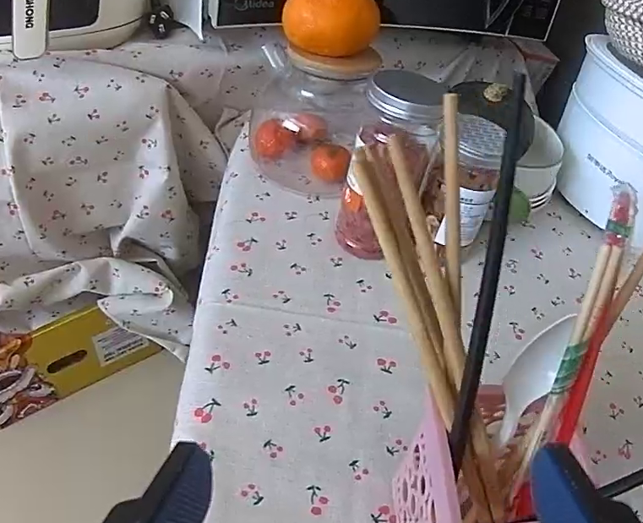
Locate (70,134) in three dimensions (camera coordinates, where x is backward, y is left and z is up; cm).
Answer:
(-45.7, 24.6, 12.8)

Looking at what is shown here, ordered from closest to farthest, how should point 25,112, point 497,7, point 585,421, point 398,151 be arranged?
point 398,151 < point 585,421 < point 25,112 < point 497,7

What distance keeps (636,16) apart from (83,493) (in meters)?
0.816

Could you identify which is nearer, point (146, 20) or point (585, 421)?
point (585, 421)

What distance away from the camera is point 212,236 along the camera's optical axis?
1.450ft

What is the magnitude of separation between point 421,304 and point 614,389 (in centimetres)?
27.3

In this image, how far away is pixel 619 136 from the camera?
44.4 cm

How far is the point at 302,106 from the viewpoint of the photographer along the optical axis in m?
0.444

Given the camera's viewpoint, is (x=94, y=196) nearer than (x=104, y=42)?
No

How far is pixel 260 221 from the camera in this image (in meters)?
0.447

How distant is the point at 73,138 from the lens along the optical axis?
1.518 ft

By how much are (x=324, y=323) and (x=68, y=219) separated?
1.121 feet

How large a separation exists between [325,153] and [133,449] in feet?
1.419

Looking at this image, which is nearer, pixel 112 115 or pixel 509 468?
pixel 509 468

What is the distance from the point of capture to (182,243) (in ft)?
1.977

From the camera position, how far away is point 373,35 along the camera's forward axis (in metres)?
0.415

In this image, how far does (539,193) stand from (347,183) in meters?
0.198

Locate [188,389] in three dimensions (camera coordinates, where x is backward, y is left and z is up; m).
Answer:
(-0.324, 0.087, -0.081)

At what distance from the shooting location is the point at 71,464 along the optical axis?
1.863 feet

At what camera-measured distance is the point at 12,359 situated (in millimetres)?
531

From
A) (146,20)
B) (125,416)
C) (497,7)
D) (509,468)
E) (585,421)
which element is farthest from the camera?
(125,416)

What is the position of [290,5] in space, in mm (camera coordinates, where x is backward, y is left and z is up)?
(-397, 30, 214)

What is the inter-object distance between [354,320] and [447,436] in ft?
0.581
